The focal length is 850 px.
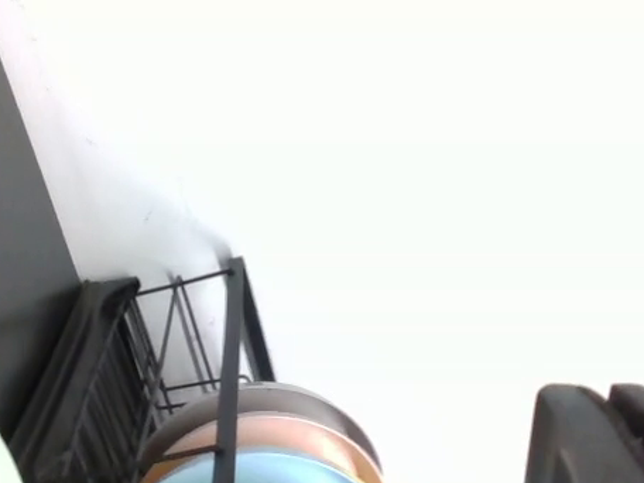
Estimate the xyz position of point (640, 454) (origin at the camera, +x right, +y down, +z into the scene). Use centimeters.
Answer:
(3.3, 2.2, 9.3)

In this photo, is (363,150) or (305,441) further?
(363,150)

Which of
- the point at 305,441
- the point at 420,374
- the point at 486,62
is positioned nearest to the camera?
the point at 305,441

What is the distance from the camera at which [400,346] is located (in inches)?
29.68

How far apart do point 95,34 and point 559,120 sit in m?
0.361

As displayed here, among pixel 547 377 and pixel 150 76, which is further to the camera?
pixel 547 377

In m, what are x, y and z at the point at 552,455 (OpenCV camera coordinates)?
(0.027, 0.025, 0.103)

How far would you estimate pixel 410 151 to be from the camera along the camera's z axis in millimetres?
682

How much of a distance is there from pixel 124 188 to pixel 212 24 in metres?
0.148

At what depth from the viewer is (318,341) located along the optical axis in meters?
0.746

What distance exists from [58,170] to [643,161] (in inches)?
18.19

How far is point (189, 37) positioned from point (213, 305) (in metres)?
0.226

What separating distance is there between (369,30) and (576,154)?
0.195 metres

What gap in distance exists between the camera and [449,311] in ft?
2.439

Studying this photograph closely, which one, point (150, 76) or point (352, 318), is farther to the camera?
point (352, 318)

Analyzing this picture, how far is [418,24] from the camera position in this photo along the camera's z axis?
2.113 feet

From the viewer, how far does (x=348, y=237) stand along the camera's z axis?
2.324ft

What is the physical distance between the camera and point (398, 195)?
27.42 inches

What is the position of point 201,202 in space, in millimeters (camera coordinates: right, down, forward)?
(-97, -31, 686)

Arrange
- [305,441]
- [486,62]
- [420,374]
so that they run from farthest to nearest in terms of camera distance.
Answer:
[420,374] → [486,62] → [305,441]

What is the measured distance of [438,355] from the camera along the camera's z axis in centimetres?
76.0

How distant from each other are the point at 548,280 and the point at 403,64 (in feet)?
0.747

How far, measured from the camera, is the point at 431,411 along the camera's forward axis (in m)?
0.784
